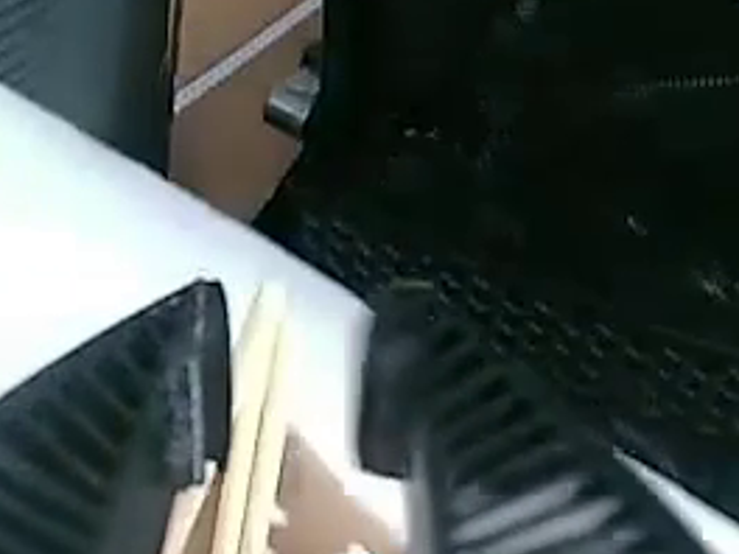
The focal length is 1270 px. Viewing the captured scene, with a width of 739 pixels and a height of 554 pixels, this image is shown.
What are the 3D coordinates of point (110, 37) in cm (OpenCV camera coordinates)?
(-22.5, -20.7, 108.0)

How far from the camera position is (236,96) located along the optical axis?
4.100 feet

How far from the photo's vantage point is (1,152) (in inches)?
20.83

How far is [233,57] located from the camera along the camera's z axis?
120.8 cm

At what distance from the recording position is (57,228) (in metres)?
0.508

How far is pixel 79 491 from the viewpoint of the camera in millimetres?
102

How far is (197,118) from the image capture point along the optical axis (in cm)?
121.3

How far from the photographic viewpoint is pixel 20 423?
4.28 inches

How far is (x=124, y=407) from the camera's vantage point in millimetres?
113
